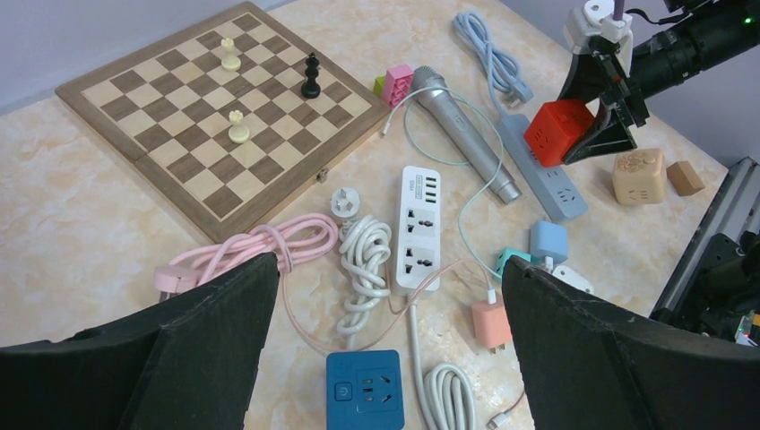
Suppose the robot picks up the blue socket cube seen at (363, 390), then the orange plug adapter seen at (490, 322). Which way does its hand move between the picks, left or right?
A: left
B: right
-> B: right
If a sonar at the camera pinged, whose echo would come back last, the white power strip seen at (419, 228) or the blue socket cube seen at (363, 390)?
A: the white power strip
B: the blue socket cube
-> A: the white power strip
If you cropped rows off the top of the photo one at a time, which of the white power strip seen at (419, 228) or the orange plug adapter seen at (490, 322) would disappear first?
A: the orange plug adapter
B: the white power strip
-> B: the white power strip
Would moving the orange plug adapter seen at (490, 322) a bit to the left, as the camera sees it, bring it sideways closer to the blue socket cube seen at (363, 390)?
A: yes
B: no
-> A: yes
